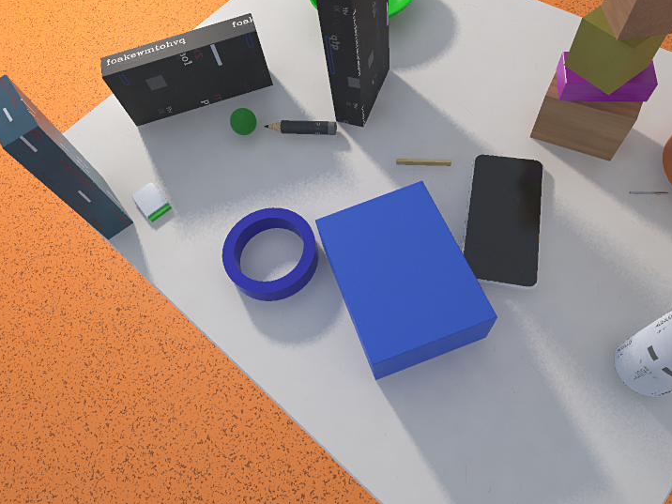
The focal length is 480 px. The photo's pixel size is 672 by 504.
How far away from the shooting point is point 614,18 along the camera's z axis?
421 millimetres

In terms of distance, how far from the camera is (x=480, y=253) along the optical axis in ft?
1.631

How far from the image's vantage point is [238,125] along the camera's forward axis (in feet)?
1.933

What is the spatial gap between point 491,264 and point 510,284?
28mm

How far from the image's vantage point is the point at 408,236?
454 millimetres

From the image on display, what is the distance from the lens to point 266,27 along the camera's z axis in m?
0.702

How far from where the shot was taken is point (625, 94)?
479mm

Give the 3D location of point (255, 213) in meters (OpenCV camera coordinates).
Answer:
(-0.089, -0.043, 0.532)

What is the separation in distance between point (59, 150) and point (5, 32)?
2.013 meters

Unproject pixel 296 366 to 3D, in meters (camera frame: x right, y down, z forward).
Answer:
(-0.039, 0.113, 0.475)

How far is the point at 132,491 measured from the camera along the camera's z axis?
110.8cm

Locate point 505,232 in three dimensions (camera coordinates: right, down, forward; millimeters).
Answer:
(178, -21, 505)

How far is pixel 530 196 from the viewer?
0.520 meters

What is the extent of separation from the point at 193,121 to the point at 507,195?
16.08 inches

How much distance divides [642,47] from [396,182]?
0.853 ft

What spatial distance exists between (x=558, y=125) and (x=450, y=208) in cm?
14.9

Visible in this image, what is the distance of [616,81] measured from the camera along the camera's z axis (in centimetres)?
44.8

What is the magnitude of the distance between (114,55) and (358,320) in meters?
0.446
